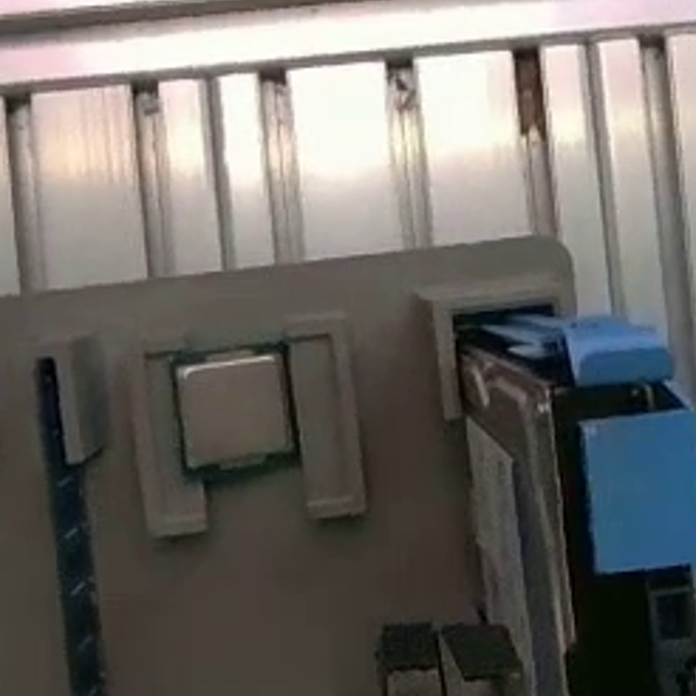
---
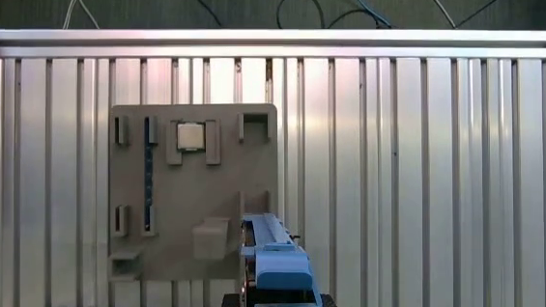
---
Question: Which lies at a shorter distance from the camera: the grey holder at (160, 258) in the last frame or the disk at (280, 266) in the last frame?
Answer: the disk

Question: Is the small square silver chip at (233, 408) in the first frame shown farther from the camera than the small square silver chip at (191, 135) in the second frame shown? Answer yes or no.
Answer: no

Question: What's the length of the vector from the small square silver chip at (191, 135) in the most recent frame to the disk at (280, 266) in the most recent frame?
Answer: 0.358m

